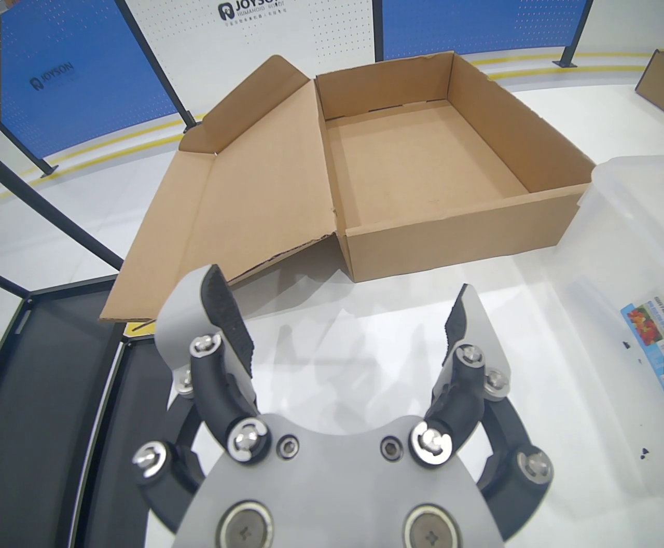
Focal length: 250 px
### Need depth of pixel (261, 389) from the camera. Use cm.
20.1 cm

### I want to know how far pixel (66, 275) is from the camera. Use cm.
94.3 cm

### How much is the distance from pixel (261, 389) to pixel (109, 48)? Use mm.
1800 mm

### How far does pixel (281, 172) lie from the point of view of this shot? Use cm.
26.3 cm

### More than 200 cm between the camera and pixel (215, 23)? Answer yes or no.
no

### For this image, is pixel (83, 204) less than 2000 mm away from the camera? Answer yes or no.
yes

